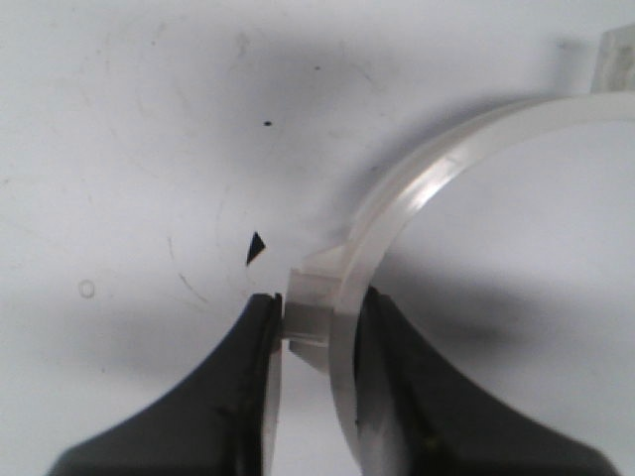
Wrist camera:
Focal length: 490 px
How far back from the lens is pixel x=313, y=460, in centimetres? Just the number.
15.8

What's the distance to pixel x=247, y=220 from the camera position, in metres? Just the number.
0.141

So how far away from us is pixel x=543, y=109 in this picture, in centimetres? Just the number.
11.6

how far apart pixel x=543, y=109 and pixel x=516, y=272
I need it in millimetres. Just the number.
53

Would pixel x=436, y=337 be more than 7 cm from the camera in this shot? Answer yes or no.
yes

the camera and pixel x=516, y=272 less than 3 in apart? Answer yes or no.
no

